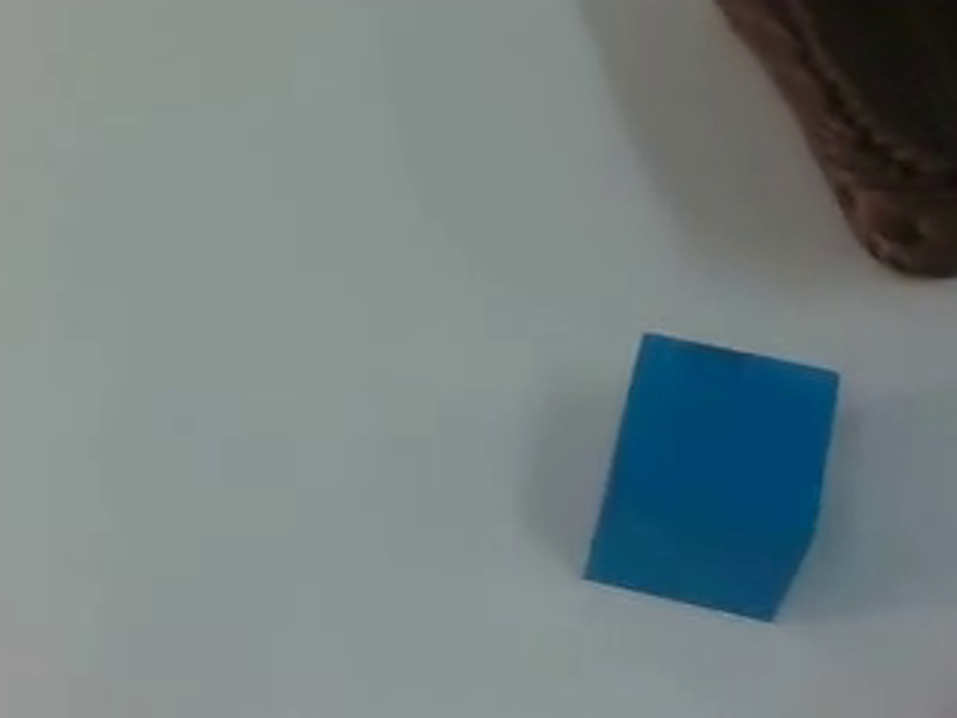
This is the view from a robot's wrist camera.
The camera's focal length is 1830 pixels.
Q1. To pick up the blue cube, how wide is it across?
A1. 50 millimetres

